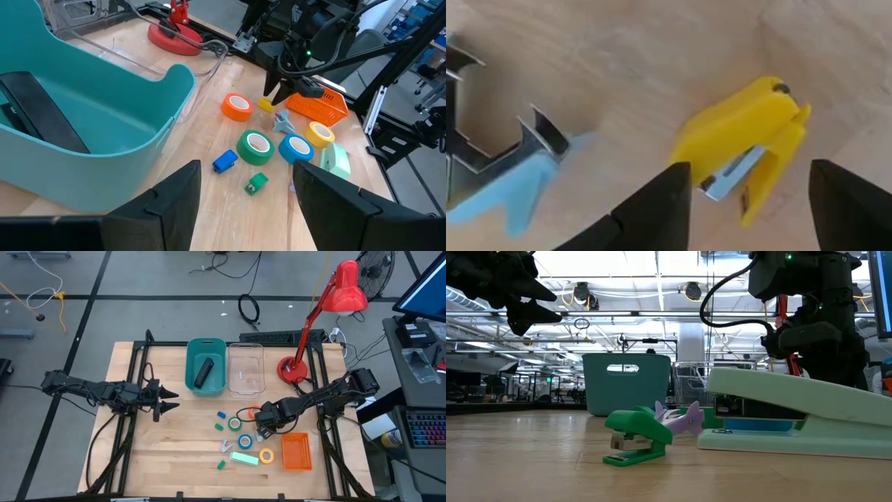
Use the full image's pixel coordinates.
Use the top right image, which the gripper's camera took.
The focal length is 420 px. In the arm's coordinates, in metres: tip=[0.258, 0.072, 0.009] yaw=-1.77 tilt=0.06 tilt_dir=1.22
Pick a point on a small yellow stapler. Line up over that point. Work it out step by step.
Small yellow stapler: pixel (742, 150)
Where the gripper would land: (748, 162)
Error right in the picture ≈ -0.002 m
Error up in the picture ≈ 0.006 m
Picture right, in the arm's axes = (cos(yaw), sin(yaw)) = (cos(-1.77), sin(-1.77)) = (-0.198, -0.980)
Picture up, in the arm's axes = (-sin(yaw), cos(yaw)) = (0.980, -0.198)
Move = error right * picture right + error up * picture up = -0.002 * (-0.198, -0.980) + 0.006 * (0.980, -0.198) = (0.006, 0.001) m
Goal = tip + move = (0.258, 0.072) + (0.006, 0.001) = (0.264, 0.073) m
Distance to move = sqrt(0.006^2 + 0.001^2) = 0.006 m
Lined up already (within 0.02 m)? 0.006 < 0.02, so yes
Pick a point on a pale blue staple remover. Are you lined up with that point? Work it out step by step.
Pale blue staple remover: pixel (454, 134)
Where the gripper would land: (748, 162)
Error right in the picture ≈ -0.080 m
Error up in the picture ≈ 0.007 m
Picture right, in the arm's axes = (cos(yaw), sin(yaw)) = (cos(-1.77), sin(-1.77)) = (-0.198, -0.980)
Picture up, in the arm's axes = (-sin(yaw), cos(yaw)) = (0.980, -0.198)
Move = error right * picture right + error up * picture up = -0.080 * (-0.198, -0.980) + 0.007 * (0.980, -0.198) = (0.023, 0.077) m
Goal = tip + move = (0.258, 0.072) + (0.023, 0.077) = (0.281, 0.149) m
Distance to move = sqrt(0.023^2 + 0.077^2) = 0.080 m
Lined up (within 0.02 m)? 0.080 >= 0.02, so no
